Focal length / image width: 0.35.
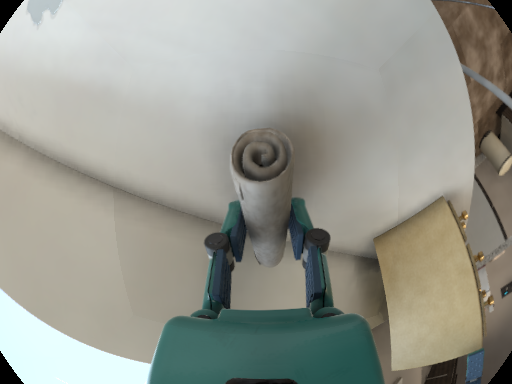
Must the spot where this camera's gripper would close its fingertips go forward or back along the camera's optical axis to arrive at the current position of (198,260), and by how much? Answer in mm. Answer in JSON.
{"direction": "forward", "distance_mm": 57}

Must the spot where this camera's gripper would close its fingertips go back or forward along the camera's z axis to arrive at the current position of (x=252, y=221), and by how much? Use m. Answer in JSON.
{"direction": "back", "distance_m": 0.032}

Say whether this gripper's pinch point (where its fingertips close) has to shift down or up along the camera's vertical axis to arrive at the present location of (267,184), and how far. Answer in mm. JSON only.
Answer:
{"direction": "up", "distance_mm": 26}

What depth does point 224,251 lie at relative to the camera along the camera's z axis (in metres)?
0.099

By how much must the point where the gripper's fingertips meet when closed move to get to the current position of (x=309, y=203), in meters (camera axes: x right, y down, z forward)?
(0.052, -0.010, 0.064)

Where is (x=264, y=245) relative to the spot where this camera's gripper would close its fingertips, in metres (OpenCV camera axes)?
(-0.003, 0.015, -0.010)

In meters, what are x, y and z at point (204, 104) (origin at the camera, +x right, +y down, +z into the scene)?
(-0.035, -0.059, 0.109)

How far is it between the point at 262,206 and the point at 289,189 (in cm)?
1.9

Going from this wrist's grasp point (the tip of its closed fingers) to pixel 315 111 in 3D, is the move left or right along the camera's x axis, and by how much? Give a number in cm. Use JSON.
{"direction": "right", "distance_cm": 3.3}

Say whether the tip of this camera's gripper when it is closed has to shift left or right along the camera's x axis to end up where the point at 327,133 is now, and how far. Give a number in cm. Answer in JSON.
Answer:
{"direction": "right", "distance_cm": 4.6}

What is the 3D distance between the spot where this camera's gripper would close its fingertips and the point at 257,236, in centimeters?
2.1

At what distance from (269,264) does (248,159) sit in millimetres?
113

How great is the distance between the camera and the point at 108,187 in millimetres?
170

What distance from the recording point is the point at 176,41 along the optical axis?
0.240 ft

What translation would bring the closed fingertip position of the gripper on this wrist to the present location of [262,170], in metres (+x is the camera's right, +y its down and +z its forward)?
(-0.006, -0.032, -0.054)

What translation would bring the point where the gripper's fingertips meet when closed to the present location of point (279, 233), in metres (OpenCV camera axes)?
(0.007, 0.004, -0.021)

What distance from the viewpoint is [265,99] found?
108 millimetres

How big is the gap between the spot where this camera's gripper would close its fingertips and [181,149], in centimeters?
9.1

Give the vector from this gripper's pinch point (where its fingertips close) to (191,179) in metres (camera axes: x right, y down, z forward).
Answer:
(-0.071, -0.035, 0.034)

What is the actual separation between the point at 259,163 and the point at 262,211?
2.8 centimetres
